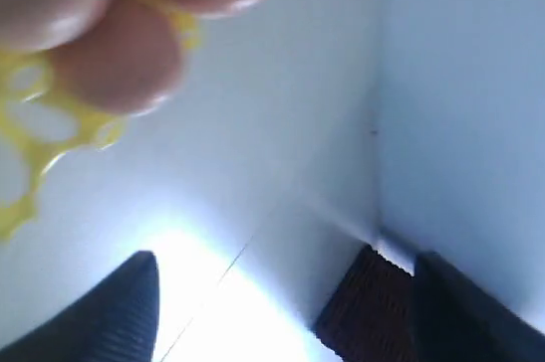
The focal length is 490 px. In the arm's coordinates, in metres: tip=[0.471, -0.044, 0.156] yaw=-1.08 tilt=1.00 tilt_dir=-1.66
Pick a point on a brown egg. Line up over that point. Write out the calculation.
Brown egg: at (123, 67)
Where the gripper would land: (21, 92)
Error right in the picture ~ 0.028 m
Error up in the picture ~ 0.003 m
Picture right, in the arm's axes = (cos(yaw), sin(yaw)) = (cos(-1.08), sin(-1.08)) = (0.471, -0.882)
Picture up, in the arm's axes = (-sin(yaw), cos(yaw)) = (0.882, 0.471)
Move = error right * picture right + error up * picture up = 0.028 * (0.471, -0.882) + 0.003 * (0.882, 0.471) = (0.016, -0.023) m
Goal = tip + move = (0.471, -0.044) + (0.016, -0.023) = (0.487, -0.067) m
Distance to move = sqrt(0.016**2 + (-0.023)**2) = 0.028 m
Lined up before moving (within 0.02 m)? 0.028 >= 0.02, so no
